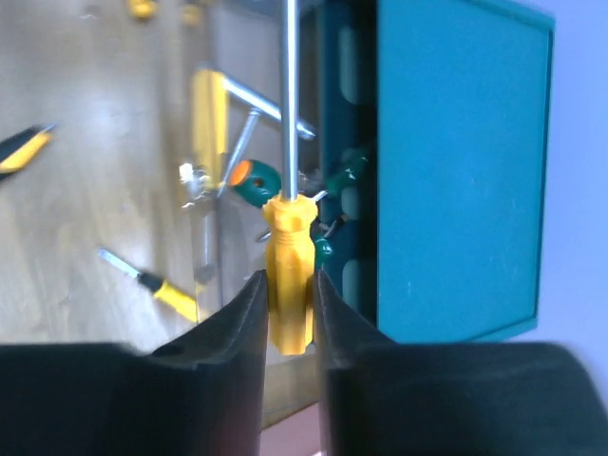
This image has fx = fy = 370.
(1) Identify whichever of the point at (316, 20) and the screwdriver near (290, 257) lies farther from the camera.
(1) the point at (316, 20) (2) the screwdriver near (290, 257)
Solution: 1
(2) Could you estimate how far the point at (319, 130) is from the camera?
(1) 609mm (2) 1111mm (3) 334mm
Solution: 3
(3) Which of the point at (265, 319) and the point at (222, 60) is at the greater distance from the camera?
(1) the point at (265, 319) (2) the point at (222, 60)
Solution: 2
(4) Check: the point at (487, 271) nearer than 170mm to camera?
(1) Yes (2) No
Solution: 2
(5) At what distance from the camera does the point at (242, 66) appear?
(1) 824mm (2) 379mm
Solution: 2
